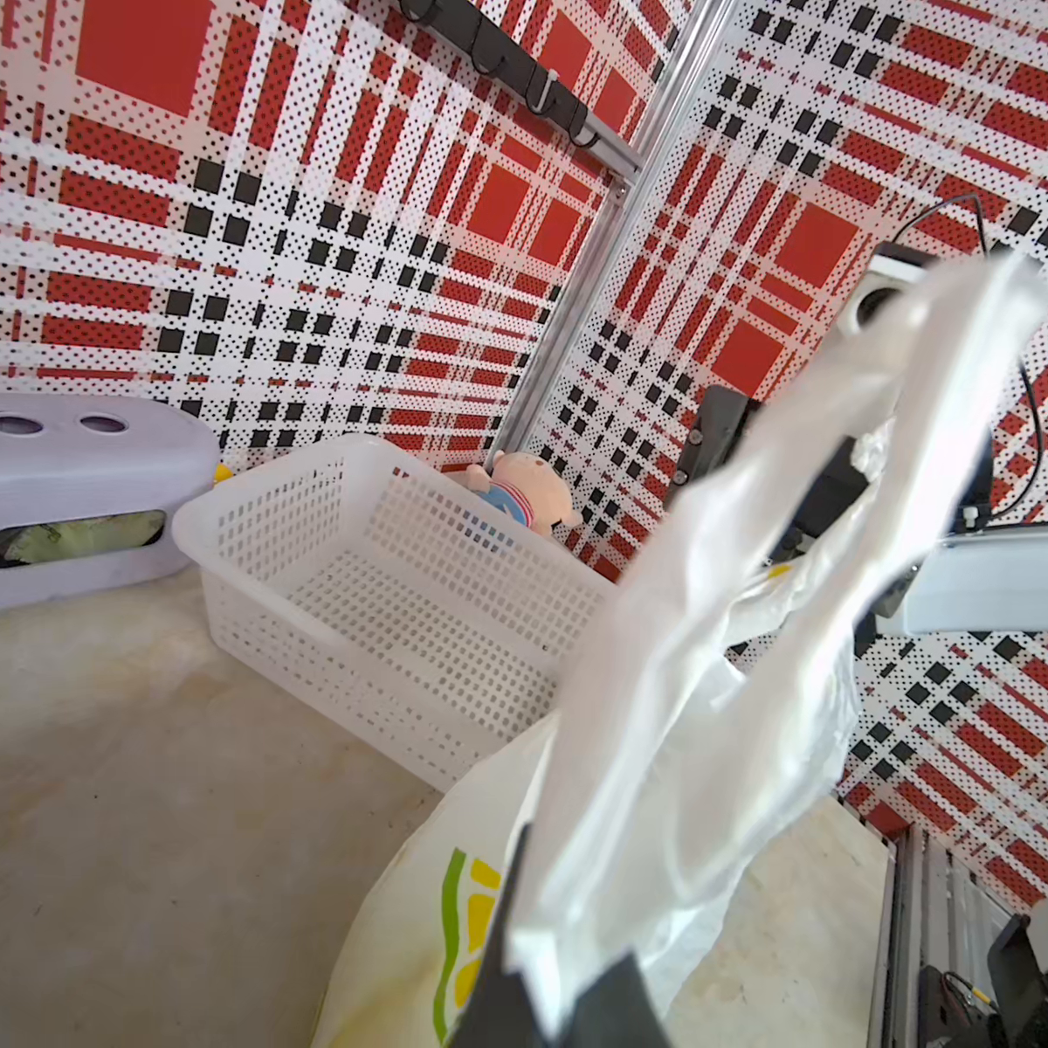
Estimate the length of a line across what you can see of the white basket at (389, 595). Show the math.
Real size ≈ 24.8 cm
Edges: (304, 701), (449, 478)
Size in the image = √((449 − 304)² + (701 − 478)²) = 266 px
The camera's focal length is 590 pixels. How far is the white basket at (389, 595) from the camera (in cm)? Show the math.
Depth = focal length × real size / size in the image = 590 × 24.8 / 266 = 55.0 cm
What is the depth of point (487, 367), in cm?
84.3
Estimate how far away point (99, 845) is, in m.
0.326
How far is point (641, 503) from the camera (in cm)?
86.9
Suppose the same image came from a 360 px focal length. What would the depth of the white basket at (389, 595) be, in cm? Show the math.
Depth = focal length × real size / size in the image = 360 × 24.8 / 266 = 33.6 cm
